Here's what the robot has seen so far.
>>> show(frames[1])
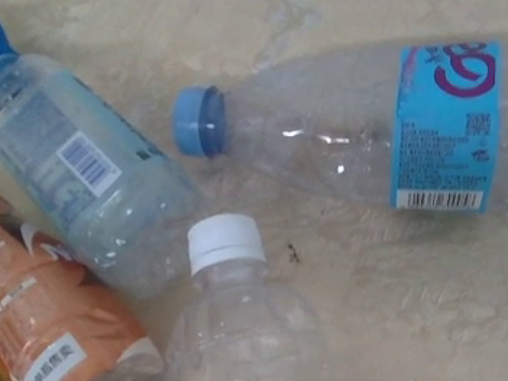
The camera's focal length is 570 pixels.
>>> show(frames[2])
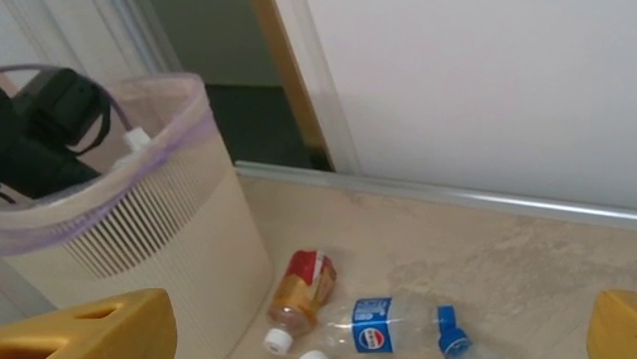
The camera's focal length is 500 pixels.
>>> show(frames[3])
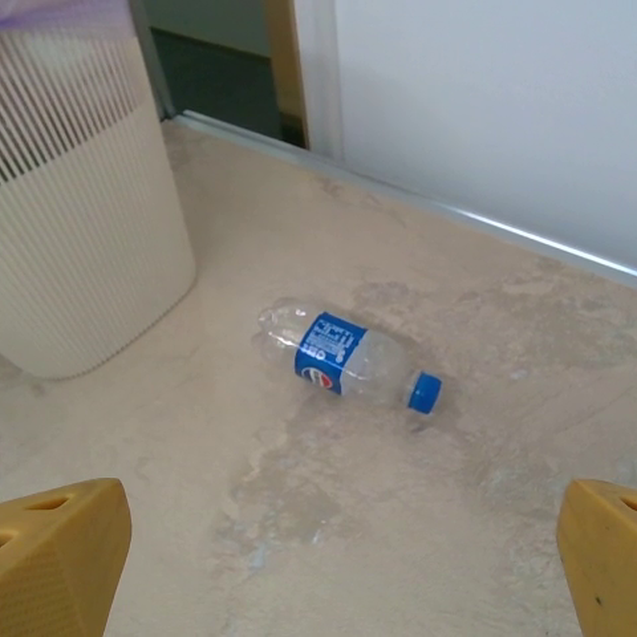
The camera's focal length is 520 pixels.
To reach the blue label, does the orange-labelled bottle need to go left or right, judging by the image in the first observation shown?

right

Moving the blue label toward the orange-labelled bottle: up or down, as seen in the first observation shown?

down

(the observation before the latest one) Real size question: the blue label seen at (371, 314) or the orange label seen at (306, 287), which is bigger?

orange label

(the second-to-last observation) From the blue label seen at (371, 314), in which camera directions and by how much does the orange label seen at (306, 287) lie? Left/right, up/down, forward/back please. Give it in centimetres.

8.1 to the left, 1.0 up and 6.4 forward

